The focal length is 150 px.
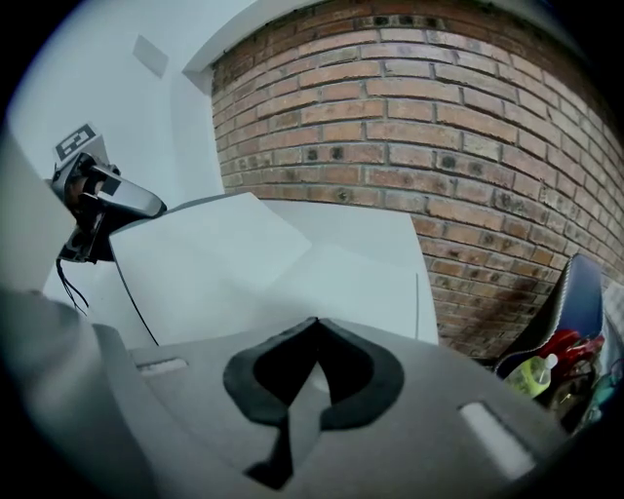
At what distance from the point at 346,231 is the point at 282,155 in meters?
0.368

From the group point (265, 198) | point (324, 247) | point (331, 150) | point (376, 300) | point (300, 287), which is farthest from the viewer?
point (265, 198)

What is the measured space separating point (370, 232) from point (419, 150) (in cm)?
25.9

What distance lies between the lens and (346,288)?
0.156 metres

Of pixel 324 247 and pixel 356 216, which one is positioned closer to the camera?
pixel 324 247

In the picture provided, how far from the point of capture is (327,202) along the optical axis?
18.29 inches

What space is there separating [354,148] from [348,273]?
350 mm

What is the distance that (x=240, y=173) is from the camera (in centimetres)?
56.7

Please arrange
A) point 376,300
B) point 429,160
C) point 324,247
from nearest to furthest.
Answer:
point 376,300
point 324,247
point 429,160

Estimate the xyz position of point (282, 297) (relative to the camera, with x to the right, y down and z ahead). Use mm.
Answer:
(-34, 54, 151)

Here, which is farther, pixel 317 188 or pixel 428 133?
pixel 317 188

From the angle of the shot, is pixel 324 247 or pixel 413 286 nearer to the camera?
pixel 413 286

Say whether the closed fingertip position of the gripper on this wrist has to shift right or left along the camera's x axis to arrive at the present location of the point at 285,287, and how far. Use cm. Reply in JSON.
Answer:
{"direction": "left", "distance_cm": 2.6}

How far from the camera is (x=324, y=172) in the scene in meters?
0.420

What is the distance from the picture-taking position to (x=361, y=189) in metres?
0.397

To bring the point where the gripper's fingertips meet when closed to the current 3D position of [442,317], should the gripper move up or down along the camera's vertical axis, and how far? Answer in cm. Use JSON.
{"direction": "down", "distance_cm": 23.5}

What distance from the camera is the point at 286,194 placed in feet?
1.698

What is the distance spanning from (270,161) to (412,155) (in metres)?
0.449

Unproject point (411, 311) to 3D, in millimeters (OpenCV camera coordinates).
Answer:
(95, 63, 122)

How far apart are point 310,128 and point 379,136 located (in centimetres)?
20.0

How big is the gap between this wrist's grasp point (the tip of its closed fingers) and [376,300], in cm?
7.7

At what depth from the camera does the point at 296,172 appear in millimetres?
456

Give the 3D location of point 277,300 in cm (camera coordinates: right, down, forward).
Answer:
(-3.9, 5.6, 14.8)

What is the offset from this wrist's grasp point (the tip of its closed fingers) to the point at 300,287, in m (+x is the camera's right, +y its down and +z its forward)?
(-0.008, -0.007, 0.055)

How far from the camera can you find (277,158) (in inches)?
18.15

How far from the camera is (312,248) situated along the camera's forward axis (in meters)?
0.234

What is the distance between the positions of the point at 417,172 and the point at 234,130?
67.9 centimetres
